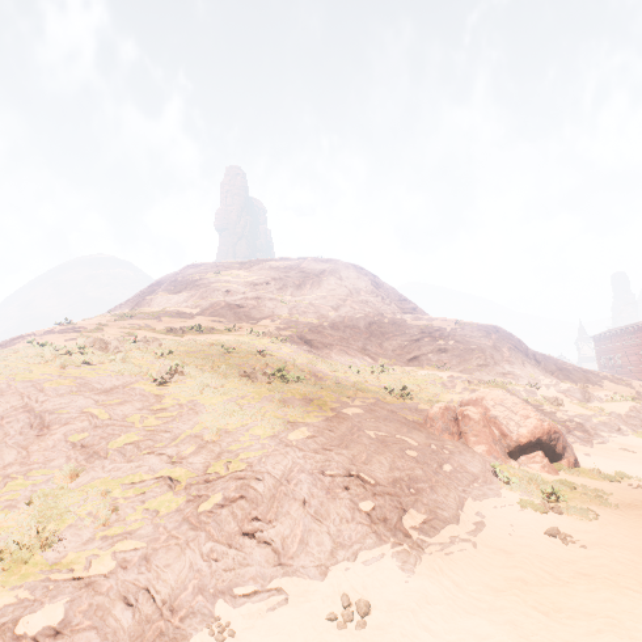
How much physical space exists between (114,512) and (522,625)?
736 centimetres

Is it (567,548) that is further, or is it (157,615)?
(567,548)

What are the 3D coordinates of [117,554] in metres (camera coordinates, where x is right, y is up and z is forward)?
(-3.36, -3.91, 7.13)

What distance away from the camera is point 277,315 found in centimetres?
3745

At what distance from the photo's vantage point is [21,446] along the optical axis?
9817 millimetres

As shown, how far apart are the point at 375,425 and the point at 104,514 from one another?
7644 millimetres

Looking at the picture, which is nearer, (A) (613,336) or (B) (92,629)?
(B) (92,629)

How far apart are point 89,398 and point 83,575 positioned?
19.8 ft

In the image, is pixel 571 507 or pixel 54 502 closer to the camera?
pixel 54 502

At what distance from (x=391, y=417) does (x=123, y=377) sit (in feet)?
28.7

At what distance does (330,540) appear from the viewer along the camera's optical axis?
831 cm

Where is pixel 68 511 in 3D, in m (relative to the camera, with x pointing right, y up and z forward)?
(-4.61, -3.53, 7.95)

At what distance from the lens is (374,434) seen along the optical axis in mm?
12330

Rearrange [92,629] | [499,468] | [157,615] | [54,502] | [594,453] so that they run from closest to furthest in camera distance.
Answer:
[92,629], [157,615], [54,502], [499,468], [594,453]

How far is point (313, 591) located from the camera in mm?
7272

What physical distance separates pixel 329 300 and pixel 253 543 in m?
35.1

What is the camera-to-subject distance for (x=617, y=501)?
1152 centimetres

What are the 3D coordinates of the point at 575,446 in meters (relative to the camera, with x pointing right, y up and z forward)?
(11.16, -5.52, 17.60)

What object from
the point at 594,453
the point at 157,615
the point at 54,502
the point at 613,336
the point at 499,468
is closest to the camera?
the point at 157,615

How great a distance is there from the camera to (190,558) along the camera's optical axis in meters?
7.40

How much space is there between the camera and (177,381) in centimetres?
1416

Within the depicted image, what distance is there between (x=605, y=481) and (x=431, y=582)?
9.46 m

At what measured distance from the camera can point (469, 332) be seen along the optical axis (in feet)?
126
